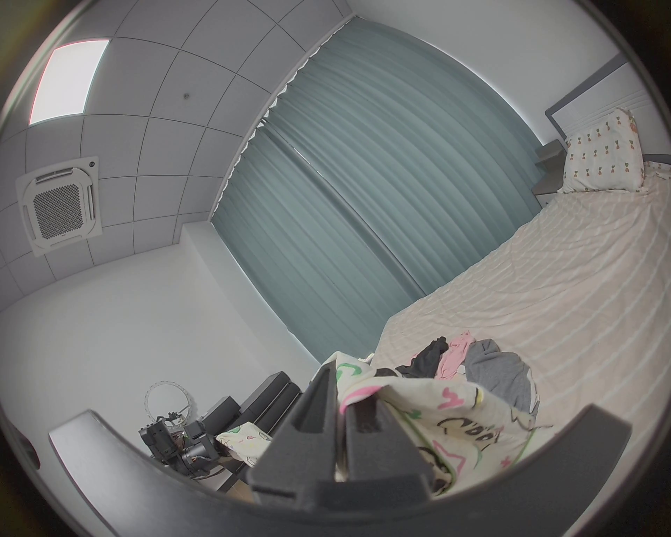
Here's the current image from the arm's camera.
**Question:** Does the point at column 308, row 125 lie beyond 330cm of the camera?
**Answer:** no

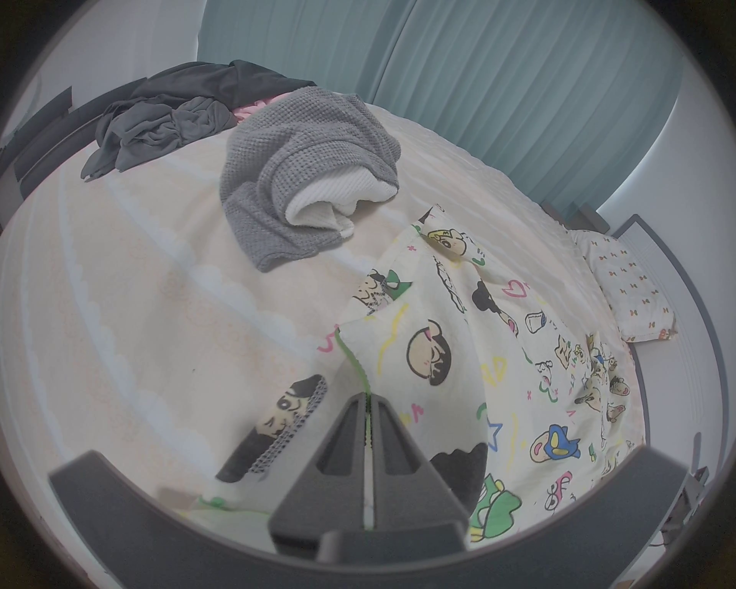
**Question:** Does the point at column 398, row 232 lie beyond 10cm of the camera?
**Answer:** yes

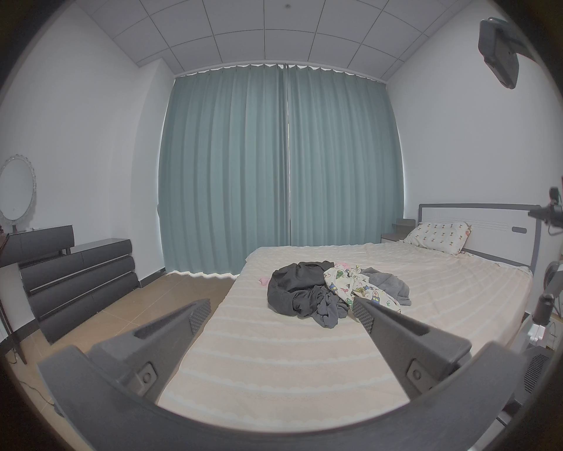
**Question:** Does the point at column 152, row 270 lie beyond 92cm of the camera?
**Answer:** yes

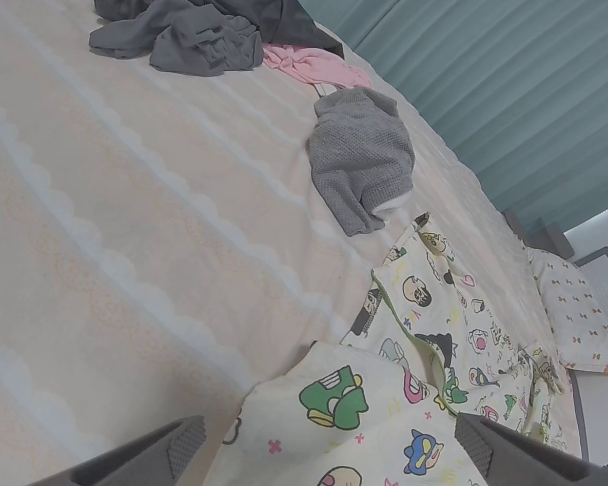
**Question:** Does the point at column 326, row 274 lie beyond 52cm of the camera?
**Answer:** no

